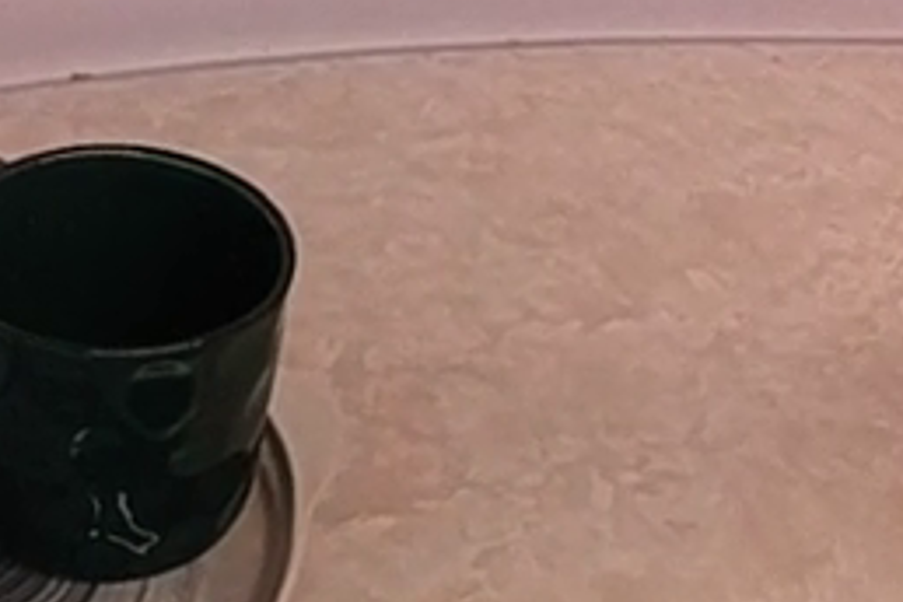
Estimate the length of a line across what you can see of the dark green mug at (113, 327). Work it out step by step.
True span ≈ 11.5 cm
Edges: (113, 148), (113, 579)
Apparent span = 579 − 148 = 431 px
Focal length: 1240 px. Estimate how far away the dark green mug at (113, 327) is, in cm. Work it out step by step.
Depth = focal length × true span ÷ apparent span = 1240 × 11.5 ÷ 431 = 33.1 cm
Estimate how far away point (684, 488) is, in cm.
40.9
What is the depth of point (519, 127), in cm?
56.5
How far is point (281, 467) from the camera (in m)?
0.350
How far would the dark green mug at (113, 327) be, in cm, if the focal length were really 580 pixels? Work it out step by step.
Depth = focal length × true span ÷ apparent span = 580 × 11.5 ÷ 431 = 15.5 cm
